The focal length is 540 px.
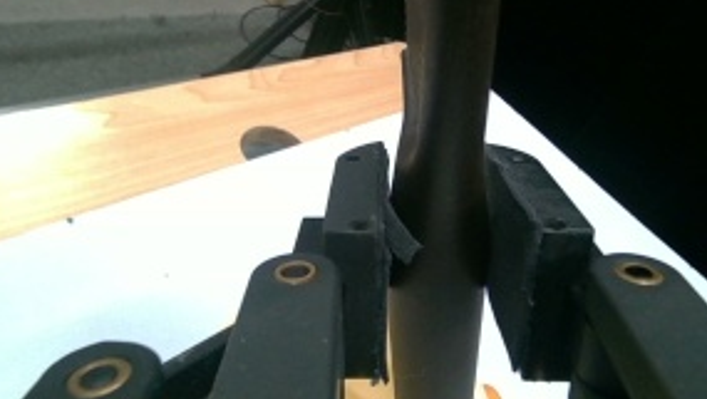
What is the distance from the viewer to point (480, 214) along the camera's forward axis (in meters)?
0.090

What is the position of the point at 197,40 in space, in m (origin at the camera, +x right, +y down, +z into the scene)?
(-0.438, -0.448, 1.513)

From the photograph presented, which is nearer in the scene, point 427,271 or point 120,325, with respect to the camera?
point 427,271

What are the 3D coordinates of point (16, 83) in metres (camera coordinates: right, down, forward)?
(-0.738, -0.256, 1.191)

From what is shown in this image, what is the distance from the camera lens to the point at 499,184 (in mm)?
91

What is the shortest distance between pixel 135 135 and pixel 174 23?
1.316 meters

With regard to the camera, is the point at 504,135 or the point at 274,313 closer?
the point at 274,313

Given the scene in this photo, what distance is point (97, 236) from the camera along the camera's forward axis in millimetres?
276

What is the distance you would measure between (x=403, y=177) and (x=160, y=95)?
338mm

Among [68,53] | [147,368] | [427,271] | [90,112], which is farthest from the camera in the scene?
[68,53]

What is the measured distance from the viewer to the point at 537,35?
3.733 ft

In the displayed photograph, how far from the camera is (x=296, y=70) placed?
466 millimetres

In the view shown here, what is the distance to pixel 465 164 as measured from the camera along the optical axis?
85mm

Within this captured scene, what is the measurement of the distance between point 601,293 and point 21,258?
0.865ft

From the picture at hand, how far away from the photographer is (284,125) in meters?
0.413

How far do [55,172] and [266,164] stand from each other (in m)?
0.121

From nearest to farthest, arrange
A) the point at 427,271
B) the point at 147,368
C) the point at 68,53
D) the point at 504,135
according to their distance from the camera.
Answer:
the point at 147,368
the point at 427,271
the point at 504,135
the point at 68,53

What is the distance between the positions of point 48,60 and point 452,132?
56.04 inches

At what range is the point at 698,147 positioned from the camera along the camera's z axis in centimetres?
96.8

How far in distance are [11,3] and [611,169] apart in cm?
147.1

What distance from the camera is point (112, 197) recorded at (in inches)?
12.47

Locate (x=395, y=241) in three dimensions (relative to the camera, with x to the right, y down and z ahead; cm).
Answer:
(0.7, 0.7, 9.2)

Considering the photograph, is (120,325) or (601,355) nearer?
(601,355)
